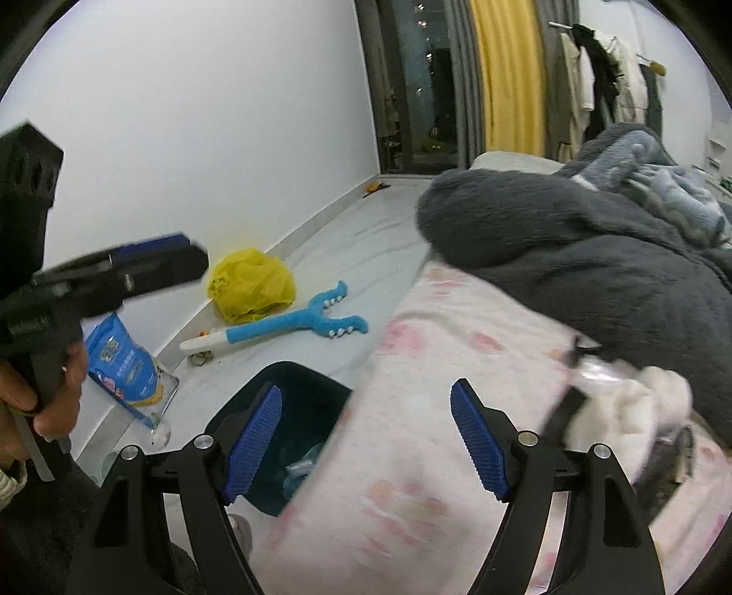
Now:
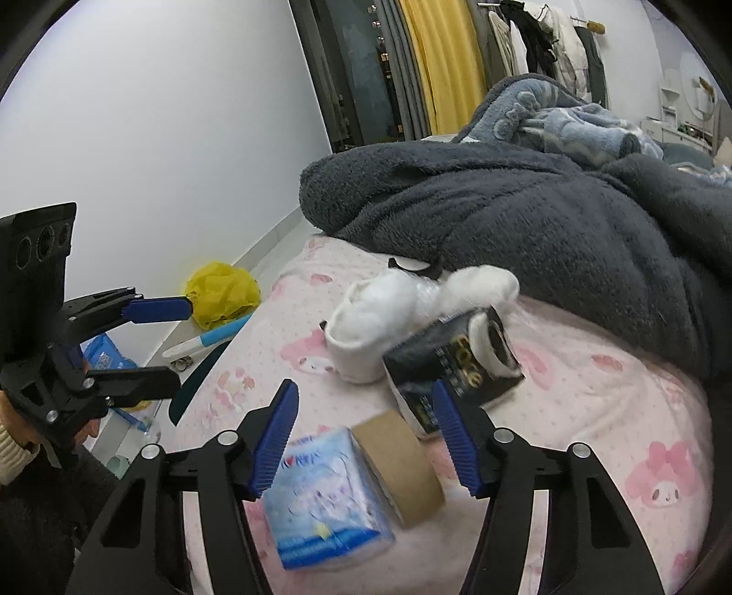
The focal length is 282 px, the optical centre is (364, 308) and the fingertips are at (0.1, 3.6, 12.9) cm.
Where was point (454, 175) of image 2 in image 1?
[617, 241]
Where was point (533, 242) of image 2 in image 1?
[692, 345]
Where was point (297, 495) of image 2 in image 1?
out of view
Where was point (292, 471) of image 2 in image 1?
out of view
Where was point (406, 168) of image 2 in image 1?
[578, 219]
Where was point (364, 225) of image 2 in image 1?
[532, 277]
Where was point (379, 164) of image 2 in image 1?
[553, 206]
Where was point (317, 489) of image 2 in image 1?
out of view
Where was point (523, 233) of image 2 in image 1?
[686, 333]
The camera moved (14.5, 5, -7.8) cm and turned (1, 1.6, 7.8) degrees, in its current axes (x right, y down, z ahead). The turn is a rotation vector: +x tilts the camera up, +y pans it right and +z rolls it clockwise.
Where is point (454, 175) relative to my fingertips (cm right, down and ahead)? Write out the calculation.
Same point in image 1: (617, 241)
Lens distortion: too large to triangulate
Estimated depth ≈ 28.2 cm
Right of the camera ≈ 10.1 cm
Down from the camera ≈ -15.0 cm
Offset = (right, down, depth) - fingertips = (10.1, -15.0, 28.2) - (0.1, 3.6, 12.9) = (10.0, -18.6, 15.3) cm
If I closed now, would that point be between the fingertips? no
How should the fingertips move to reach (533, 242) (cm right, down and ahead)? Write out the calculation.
Same point in image 1: (692, 345)
Lens distortion: too large to triangulate
Estimated depth ≈ 19.5 cm
Right of the camera ≈ 13.7 cm
Down from the camera ≈ -5.4 cm
Offset = (right, down, depth) - fingertips = (13.7, -5.4, 19.5) - (0.1, 3.6, 12.9) = (13.6, -9.0, 6.6) cm
If I closed now, would that point be between the fingertips? no
